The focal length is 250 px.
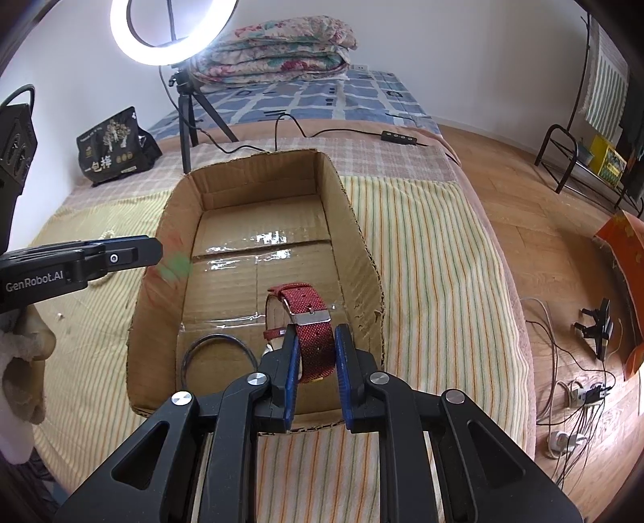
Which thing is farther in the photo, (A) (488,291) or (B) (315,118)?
(B) (315,118)

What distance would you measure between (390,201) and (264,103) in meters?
0.624

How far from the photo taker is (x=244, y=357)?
0.601 ft

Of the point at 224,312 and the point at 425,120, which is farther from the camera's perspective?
the point at 425,120

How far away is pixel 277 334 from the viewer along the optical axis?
0.519 feet

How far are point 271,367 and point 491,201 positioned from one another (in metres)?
1.082

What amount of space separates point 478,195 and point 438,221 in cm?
80.4

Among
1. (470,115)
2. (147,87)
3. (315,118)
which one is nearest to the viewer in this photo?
(315,118)

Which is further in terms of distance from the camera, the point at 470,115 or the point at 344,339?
the point at 470,115

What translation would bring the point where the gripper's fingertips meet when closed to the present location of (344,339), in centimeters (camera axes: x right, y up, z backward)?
(1.1, 0.5, 2.5)

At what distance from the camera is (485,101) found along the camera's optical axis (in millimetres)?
1053

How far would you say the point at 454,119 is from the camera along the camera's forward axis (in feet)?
4.070

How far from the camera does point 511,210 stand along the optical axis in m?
0.785

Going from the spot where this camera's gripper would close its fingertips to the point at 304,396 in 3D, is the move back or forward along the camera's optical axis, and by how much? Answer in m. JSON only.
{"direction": "forward", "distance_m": 0.037}

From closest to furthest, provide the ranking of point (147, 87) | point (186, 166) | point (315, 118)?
point (186, 166) → point (315, 118) → point (147, 87)

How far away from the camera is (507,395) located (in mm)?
150

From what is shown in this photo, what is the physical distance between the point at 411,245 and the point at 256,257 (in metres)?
0.160

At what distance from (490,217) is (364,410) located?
0.967 metres

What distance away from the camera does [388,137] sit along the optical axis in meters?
0.406

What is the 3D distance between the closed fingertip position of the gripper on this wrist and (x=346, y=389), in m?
0.056

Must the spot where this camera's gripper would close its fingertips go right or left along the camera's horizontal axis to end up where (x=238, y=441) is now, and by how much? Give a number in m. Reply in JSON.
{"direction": "left", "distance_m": 0.022}

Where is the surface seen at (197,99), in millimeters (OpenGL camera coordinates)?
(-213, 301, -329)

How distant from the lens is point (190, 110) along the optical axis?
0.334 meters

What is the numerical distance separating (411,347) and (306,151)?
22.5 cm

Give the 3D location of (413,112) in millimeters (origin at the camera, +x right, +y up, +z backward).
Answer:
(281, 455, -583)

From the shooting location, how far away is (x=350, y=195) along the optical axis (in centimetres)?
29.8

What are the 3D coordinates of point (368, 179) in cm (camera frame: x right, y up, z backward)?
(6.9, 11.9, -31.6)
